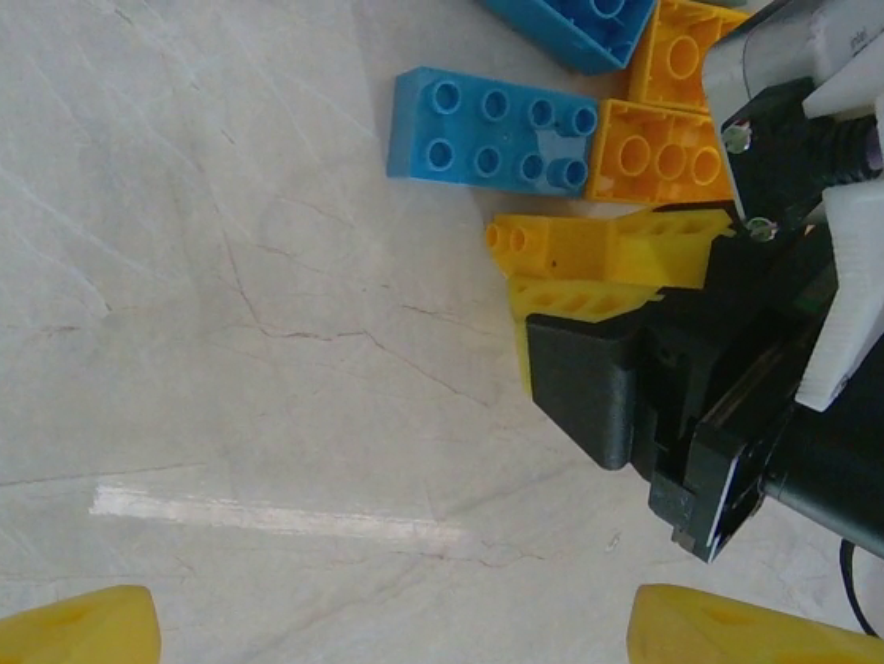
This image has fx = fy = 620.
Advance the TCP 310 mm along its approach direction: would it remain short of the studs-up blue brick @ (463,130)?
no

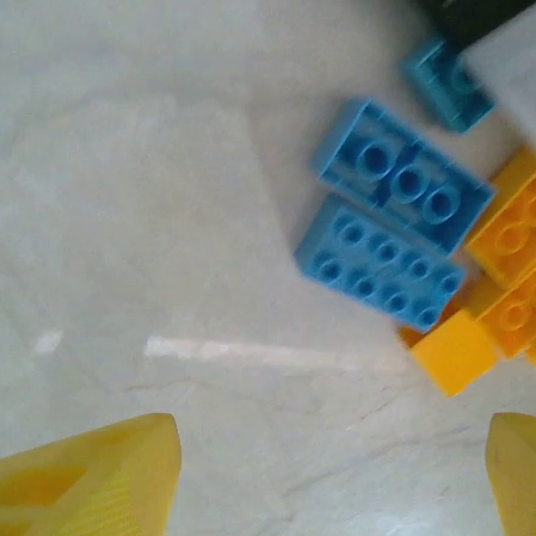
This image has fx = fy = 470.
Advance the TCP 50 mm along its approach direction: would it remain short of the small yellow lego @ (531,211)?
yes

